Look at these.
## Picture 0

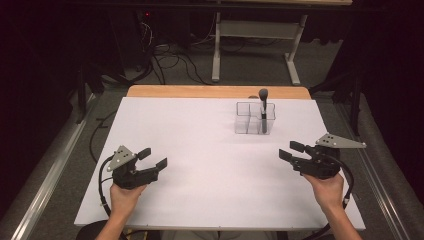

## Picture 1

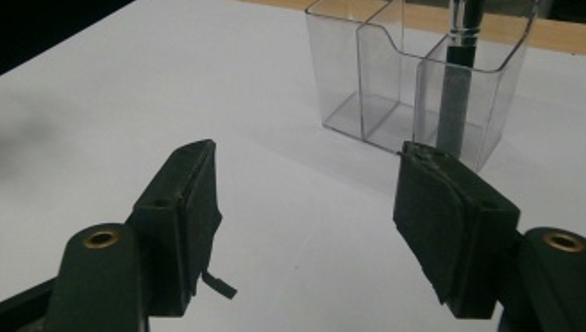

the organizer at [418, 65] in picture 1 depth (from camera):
22.9 centimeters.
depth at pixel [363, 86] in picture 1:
26.9 centimeters.
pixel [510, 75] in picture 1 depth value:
22.7 centimeters.
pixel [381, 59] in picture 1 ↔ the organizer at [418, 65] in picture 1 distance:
2.5 centimeters.
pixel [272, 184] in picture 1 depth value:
29.3 centimeters.
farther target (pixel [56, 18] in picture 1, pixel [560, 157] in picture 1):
Pixel [56, 18] in picture 1.
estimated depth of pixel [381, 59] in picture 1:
24.4 centimeters.
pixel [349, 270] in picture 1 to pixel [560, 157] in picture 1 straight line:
16.5 centimeters.
